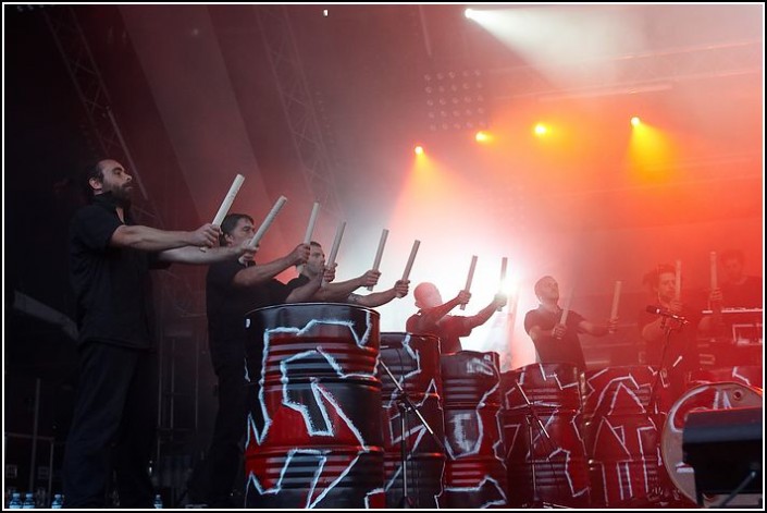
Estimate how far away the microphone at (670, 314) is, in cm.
514.5
